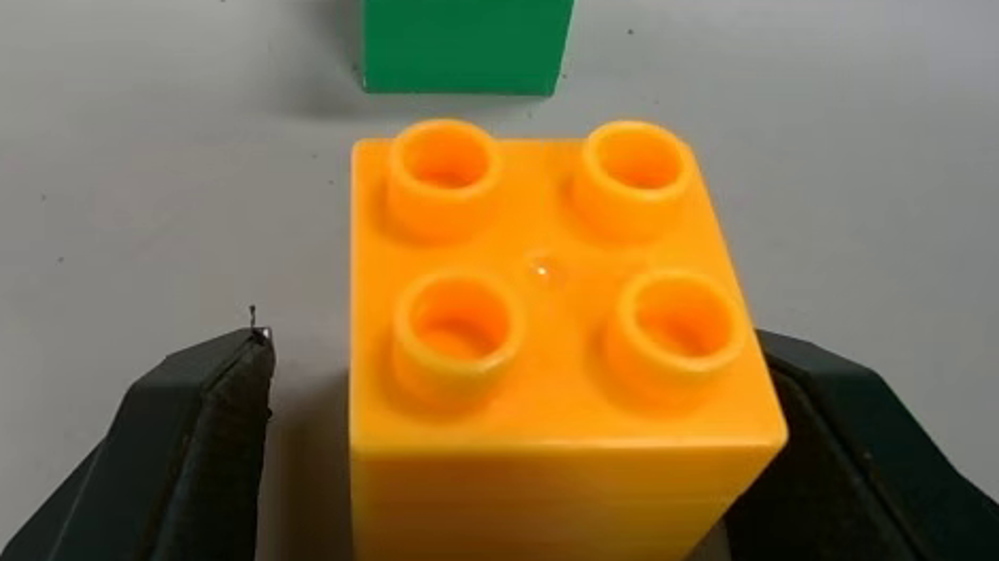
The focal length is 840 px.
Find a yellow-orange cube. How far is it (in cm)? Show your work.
Position in the image: (566, 413)
Edges: (351, 365), (764, 365)
Apparent size = 764 - 351 = 413 px
Actual size: about 3.3 cm
Depth = focal length * actual size / apparent size = 840 * 3.3 / 413 = 6.7 cm
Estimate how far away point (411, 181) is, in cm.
7.3
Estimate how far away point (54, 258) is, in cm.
11.8
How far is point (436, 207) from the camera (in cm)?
7.3
